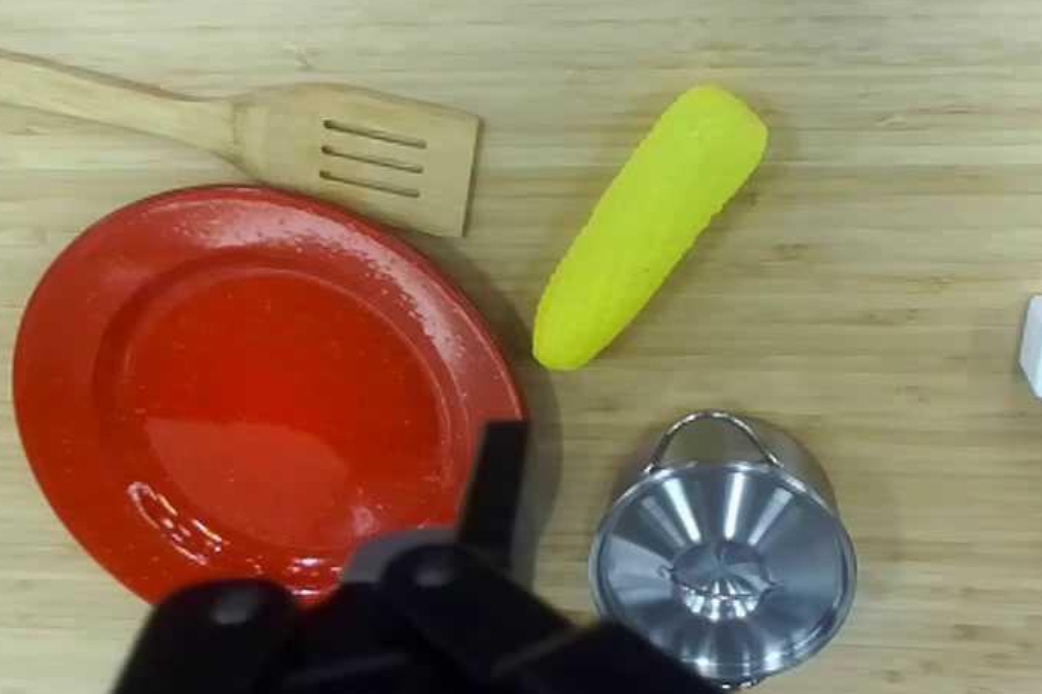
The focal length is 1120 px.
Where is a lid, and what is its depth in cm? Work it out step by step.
Location: (721, 554)
Endpoints: (621, 497), (837, 630)
Span in pixels = √((837 − 621)² + (630 − 497)²) = 254 px
Actual span ≈ 11.9 cm
Depth = focal length × actual span ÷ span in pixels = 1120 × 11.9 ÷ 254 = 52.5 cm
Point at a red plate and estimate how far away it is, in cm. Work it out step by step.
Location: (260, 370)
Endpoints: (147, 199), (347, 556)
Span in pixels = √((347 − 147)² + (556 − 199)²) = 409 px
Actual span ≈ 20.6 cm
Depth = focal length × actual span ÷ span in pixels = 1120 × 20.6 ÷ 409 = 56.4 cm
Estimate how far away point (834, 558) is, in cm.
50.5
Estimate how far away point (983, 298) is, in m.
0.51
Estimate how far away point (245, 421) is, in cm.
56.3
